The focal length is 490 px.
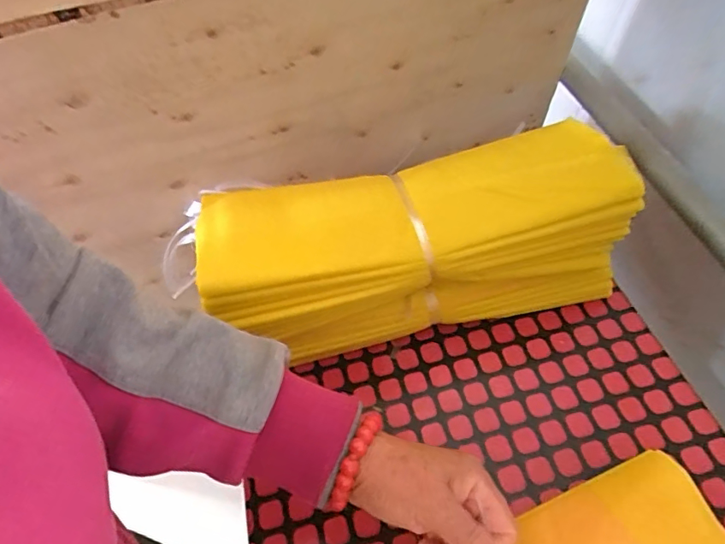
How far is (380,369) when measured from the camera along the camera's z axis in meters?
0.48

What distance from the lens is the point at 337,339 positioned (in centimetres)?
44.9

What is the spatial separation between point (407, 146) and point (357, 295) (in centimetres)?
32.4

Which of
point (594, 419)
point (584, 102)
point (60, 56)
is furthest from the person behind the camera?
point (584, 102)

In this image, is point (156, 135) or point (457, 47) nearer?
point (156, 135)

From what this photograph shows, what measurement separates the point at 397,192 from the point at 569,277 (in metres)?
0.19

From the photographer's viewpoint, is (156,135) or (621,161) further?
(156,135)

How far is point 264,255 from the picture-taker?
1.275ft

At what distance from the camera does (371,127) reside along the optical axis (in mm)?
598

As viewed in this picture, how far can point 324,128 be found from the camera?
57.1 centimetres

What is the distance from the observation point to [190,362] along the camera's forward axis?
30.1 centimetres

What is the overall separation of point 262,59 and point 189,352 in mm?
301

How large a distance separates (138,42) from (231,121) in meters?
0.12

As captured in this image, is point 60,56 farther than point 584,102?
No

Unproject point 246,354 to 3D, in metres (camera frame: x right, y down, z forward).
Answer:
(-0.074, 0.053, 0.314)

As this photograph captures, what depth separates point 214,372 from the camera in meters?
0.30

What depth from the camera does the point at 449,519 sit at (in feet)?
0.94

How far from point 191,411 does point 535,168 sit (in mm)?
346

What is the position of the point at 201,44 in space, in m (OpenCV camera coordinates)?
(-0.144, -0.203, 0.438)

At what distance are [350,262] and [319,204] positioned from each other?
0.07 meters

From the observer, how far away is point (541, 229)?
16.15 inches

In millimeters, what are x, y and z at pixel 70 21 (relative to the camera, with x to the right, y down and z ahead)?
(-225, -193, 378)

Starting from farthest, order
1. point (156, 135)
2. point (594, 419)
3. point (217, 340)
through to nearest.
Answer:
1. point (156, 135)
2. point (594, 419)
3. point (217, 340)
